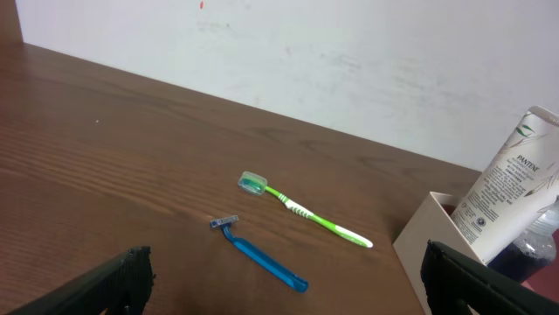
Q1. How much does the wrist need to advance for the fingertips to be even with the white tube? (Unit: cm) Tell me briefly.
A1. Estimated 13.0cm.

Q2. Looking at this frame, should the TCP go left to align with the toothbrush @ (253, 183)? Return a boolean.
A2. true

Q3. Find the depth of the toothbrush @ (253, 183). (Unit: cm) Tell me briefly.
A3. 37.5cm or so.

